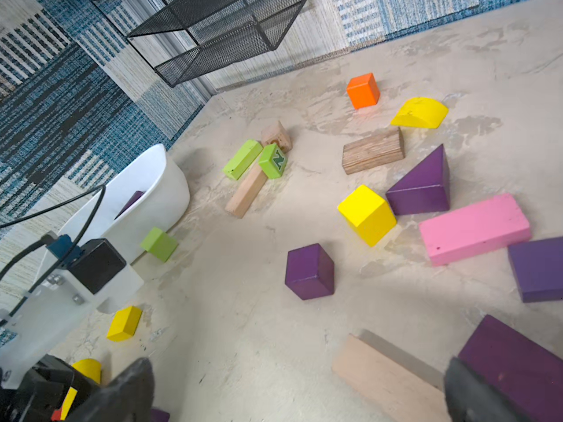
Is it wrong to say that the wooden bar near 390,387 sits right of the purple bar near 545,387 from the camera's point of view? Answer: Yes.
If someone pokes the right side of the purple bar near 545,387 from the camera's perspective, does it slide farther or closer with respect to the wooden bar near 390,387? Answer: Closer.
